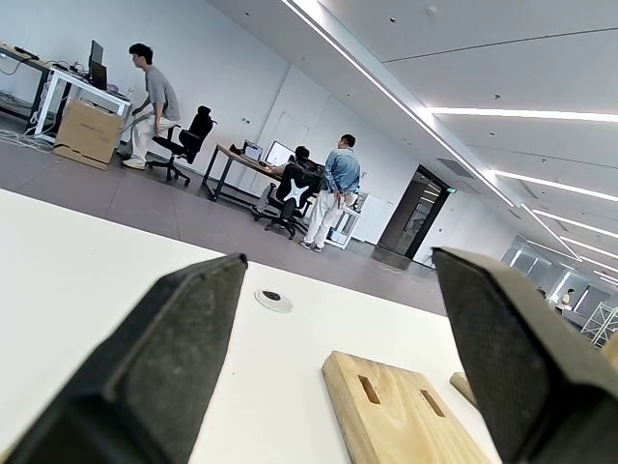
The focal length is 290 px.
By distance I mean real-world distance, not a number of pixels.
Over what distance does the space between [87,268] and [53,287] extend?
51 millimetres

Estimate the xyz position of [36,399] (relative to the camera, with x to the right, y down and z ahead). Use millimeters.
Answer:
(-173, 91, 171)

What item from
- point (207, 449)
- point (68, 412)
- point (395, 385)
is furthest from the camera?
point (395, 385)

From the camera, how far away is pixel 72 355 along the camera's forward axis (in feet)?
0.693

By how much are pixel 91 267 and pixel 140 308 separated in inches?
13.31

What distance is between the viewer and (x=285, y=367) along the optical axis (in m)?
0.319

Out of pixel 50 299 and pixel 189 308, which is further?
pixel 50 299

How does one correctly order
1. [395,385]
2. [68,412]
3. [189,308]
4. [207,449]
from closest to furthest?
[68,412] → [189,308] → [207,449] → [395,385]

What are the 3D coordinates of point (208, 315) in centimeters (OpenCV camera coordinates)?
(-2.9, 1.7, 7.3)

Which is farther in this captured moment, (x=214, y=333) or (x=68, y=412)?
(x=214, y=333)

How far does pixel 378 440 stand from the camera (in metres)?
0.236

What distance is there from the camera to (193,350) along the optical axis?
6.6 cm

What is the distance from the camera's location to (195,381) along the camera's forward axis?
66 mm

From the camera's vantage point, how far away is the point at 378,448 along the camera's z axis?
0.229 m

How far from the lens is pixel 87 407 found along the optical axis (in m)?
0.042

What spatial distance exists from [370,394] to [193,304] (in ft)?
0.872

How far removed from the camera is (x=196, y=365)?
0.067m

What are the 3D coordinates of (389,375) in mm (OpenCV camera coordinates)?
(72, 144, 328)

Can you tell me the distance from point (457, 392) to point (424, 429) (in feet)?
0.840

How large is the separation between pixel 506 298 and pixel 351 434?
0.803 feet

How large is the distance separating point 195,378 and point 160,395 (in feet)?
0.040

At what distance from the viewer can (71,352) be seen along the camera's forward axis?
213mm

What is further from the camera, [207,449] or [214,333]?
[207,449]
